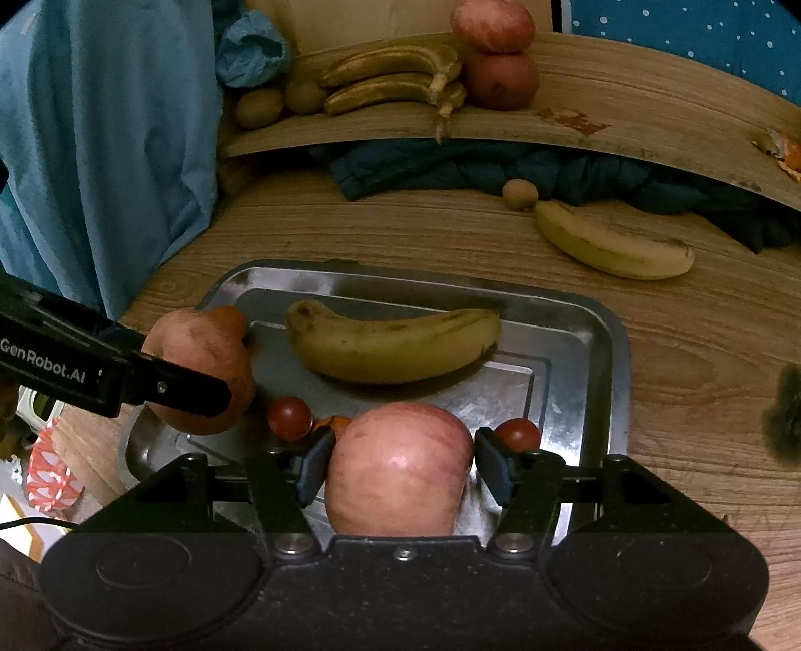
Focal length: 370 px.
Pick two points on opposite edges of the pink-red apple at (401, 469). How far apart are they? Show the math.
True size ≈ 4.6 cm
Opposite edges: (328, 467), (468, 472)
Apparent size = √((468 - 328)² + (472 - 467)²) = 140 px
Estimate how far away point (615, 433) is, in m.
0.157
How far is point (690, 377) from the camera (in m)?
0.174
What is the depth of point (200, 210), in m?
0.351
